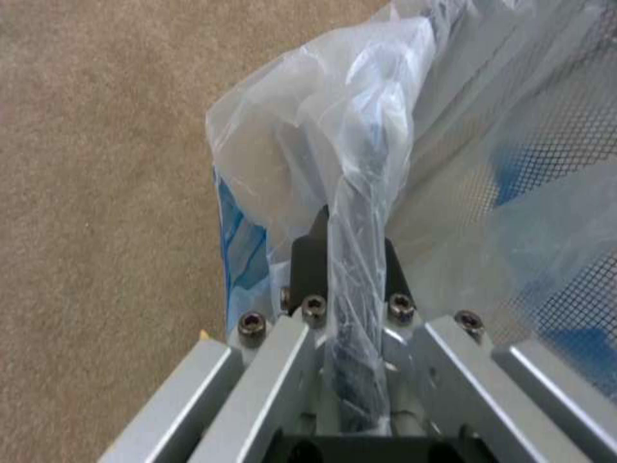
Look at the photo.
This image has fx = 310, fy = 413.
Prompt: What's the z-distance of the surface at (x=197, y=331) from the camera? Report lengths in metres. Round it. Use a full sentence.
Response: The range from the camera to the surface at (x=197, y=331) is 0.33 m.

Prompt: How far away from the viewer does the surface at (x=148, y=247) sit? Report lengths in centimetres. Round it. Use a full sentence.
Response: Seen from the camera, the surface at (x=148, y=247) lies at a depth of 33 cm.

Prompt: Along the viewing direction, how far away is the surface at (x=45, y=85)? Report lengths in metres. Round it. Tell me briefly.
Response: The surface at (x=45, y=85) is at a depth of 0.33 m.

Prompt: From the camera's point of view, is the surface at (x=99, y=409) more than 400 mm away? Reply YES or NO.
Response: NO.

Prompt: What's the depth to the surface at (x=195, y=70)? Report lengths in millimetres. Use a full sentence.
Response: The range from the camera to the surface at (x=195, y=70) is 409 mm.

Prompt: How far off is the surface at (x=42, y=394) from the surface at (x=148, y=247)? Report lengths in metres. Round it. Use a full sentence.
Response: The surface at (x=148, y=247) and the surface at (x=42, y=394) sit about 0.13 m from each other.

